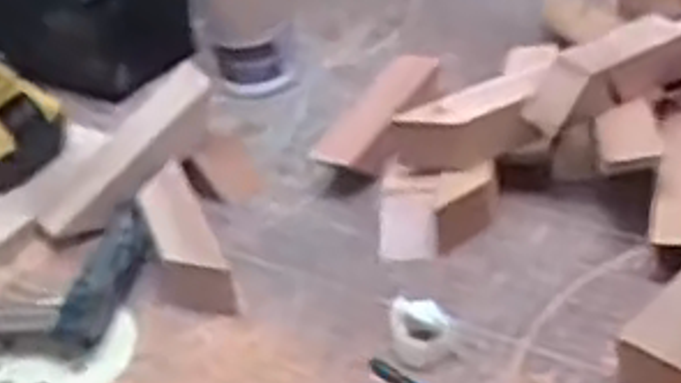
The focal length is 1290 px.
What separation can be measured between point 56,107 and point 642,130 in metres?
0.476

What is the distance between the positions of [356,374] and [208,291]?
0.443 feet

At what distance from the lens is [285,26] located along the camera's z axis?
1.138 m

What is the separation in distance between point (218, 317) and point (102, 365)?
0.263ft

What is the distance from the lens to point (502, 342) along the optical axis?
0.839 metres

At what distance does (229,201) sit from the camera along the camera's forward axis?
101.8cm

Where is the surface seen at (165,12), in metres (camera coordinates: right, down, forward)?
(-0.169, -0.174, 1.272)

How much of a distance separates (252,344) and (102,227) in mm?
182

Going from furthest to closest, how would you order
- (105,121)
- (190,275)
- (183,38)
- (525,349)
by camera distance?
(183,38)
(105,121)
(190,275)
(525,349)

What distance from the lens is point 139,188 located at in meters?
1.018

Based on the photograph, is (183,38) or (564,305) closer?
(564,305)

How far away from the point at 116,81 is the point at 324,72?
0.618 feet

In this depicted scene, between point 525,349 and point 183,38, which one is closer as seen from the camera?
point 525,349

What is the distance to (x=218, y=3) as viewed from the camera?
3.738 ft

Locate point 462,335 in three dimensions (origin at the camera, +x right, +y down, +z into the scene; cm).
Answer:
(7.9, 9.4, 84.3)

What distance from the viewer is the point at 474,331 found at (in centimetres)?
84.6

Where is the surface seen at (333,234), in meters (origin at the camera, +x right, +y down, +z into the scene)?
(-0.005, 0.032, 0.979)

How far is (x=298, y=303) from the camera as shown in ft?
2.970

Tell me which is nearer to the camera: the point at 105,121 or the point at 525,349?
the point at 525,349

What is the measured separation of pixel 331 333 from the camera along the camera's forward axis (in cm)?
87.5

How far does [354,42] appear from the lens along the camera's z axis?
3.975 ft

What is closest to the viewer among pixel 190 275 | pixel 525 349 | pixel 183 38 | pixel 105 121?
pixel 525 349

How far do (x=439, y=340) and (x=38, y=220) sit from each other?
0.355m
